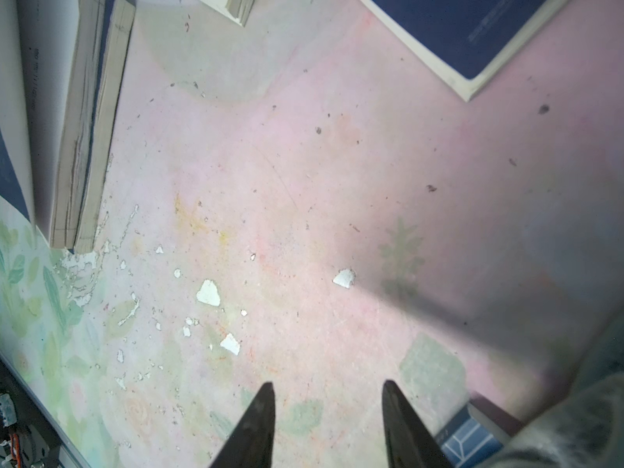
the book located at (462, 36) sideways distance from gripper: 53 mm right
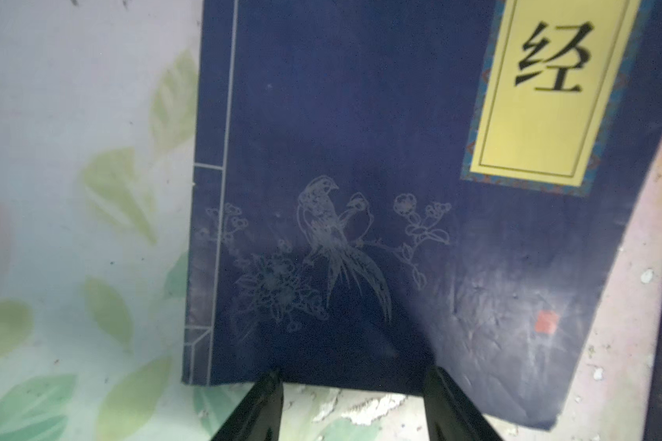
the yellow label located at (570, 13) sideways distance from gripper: 65 mm right
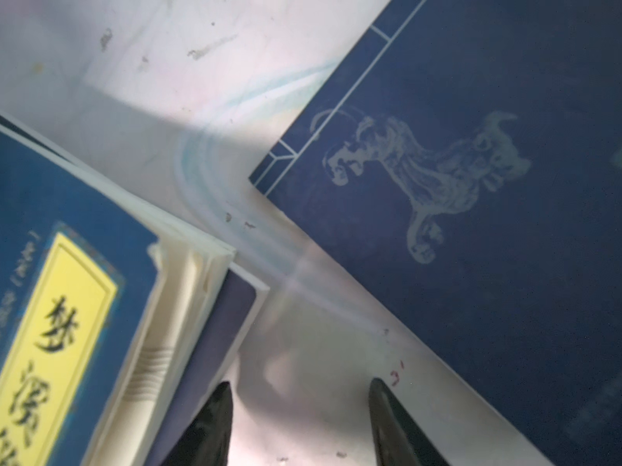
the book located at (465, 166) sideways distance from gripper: 60 mm right
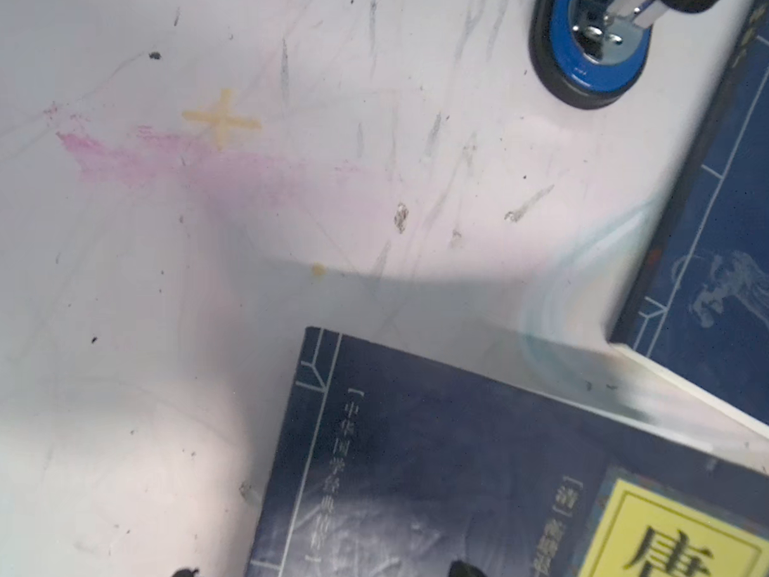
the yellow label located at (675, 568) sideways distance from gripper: 92 mm right
